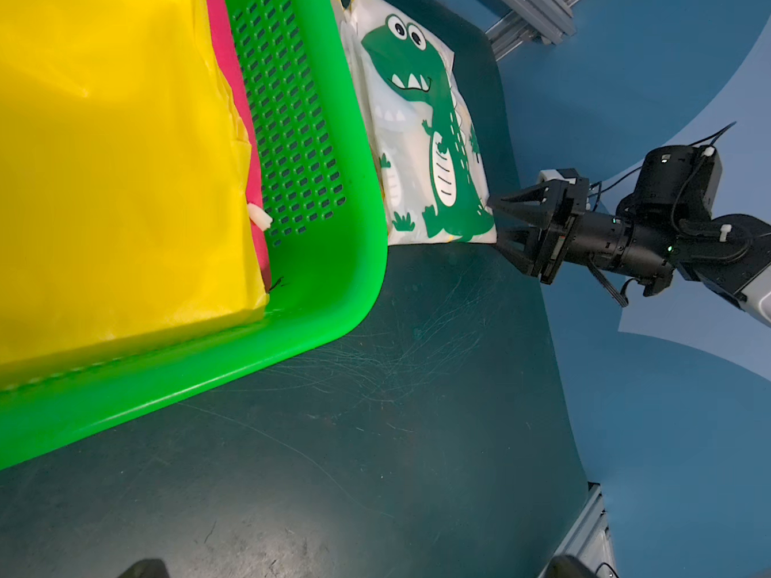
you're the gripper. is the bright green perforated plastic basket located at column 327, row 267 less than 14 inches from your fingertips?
yes
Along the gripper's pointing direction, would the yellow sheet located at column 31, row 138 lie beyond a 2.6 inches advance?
yes
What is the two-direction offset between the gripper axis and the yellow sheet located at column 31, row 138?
4.6 inches left / 3.2 inches up
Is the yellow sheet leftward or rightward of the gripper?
left
